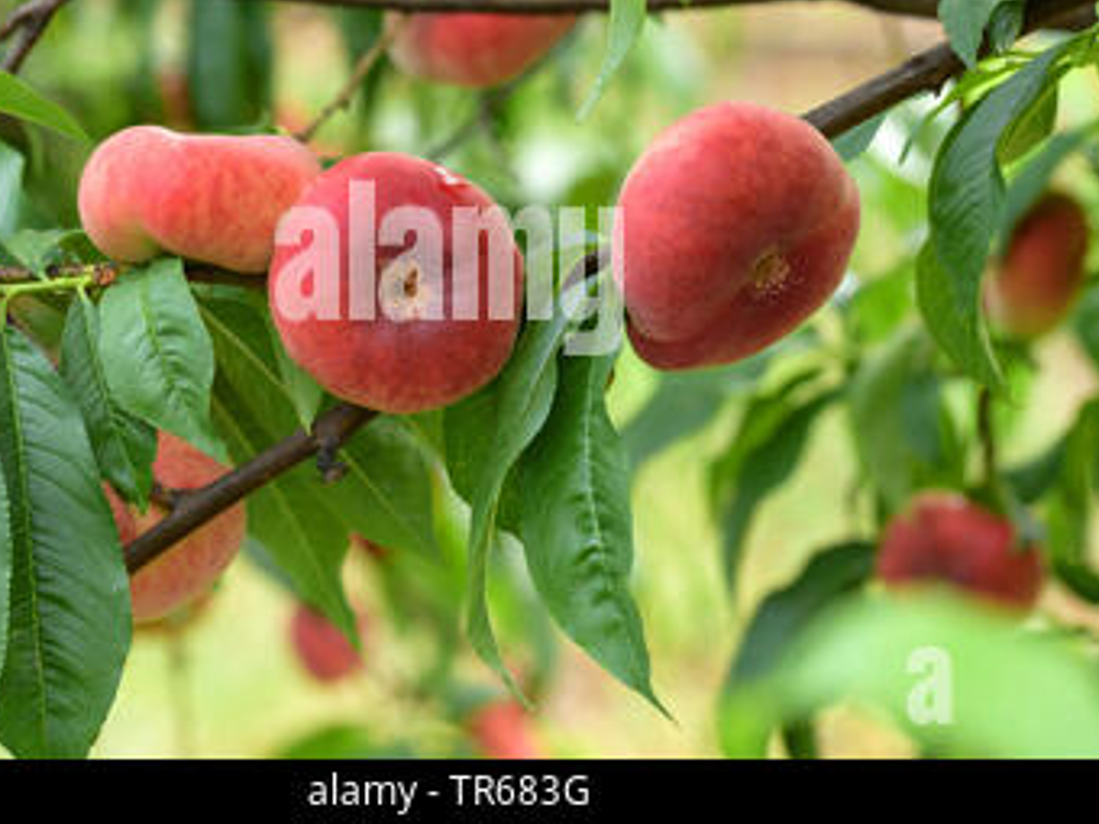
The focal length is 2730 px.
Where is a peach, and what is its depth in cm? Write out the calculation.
Position in the image: (732, 234)
Edge pixels: (648, 363), (800, 121)
Apparent size = √((800 - 648)² + (363 - 121)²) = 286 px
True size ≈ 6.3 cm
Distance = focal length · true size / apparent size = 2730 · 6.3 / 286 = 60.1 cm
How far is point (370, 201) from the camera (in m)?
0.60
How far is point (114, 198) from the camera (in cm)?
62.3
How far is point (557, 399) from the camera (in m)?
0.61
